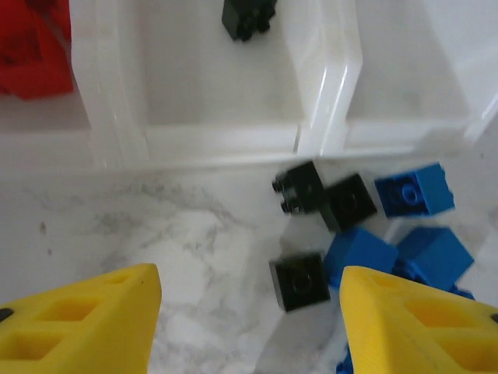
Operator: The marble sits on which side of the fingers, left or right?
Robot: left
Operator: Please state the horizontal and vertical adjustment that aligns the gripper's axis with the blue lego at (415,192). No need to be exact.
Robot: 11 cm right / 3 cm down
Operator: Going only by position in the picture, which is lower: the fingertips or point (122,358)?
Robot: point (122,358)
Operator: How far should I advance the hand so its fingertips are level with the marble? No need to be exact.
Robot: about 10 cm
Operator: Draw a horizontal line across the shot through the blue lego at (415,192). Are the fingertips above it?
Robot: no
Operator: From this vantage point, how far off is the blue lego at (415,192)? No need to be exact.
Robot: about 20 cm
